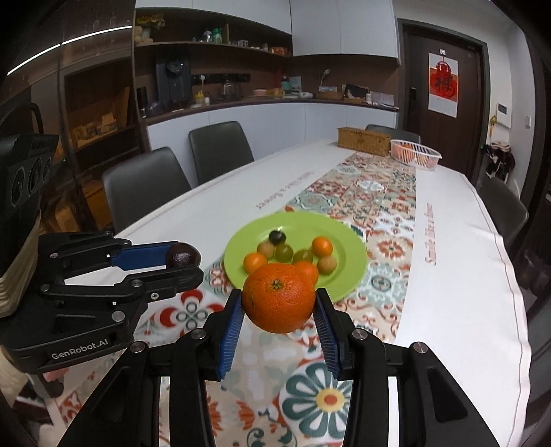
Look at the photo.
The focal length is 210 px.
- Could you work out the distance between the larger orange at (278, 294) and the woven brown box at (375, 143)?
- Approximately 982 mm.
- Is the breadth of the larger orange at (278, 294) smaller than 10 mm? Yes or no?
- No.
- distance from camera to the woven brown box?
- Approximately 841 mm.
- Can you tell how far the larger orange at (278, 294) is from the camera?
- Approximately 96 mm.
